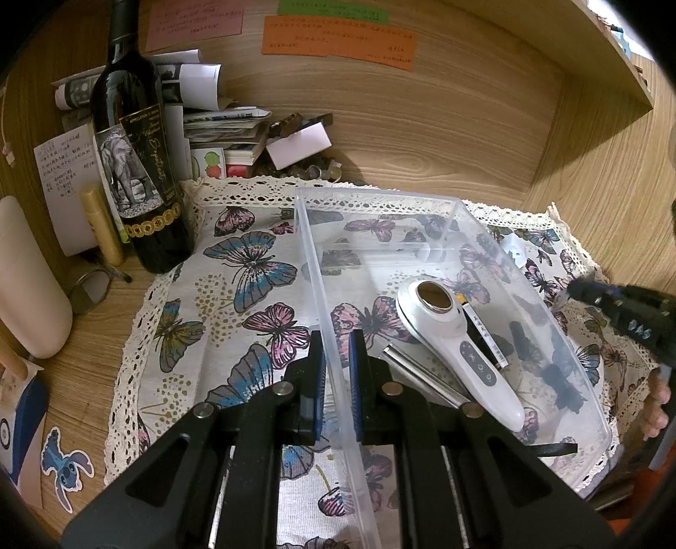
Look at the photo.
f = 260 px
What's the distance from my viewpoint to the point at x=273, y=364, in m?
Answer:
It's 0.166 m away.
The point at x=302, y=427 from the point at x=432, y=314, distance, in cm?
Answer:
13.0 cm
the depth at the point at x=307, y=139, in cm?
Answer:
26.8 cm from the camera.
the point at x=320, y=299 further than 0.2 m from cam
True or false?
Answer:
False
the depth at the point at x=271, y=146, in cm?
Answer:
Its depth is about 26.5 cm.
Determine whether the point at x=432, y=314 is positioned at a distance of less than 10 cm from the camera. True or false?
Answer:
False
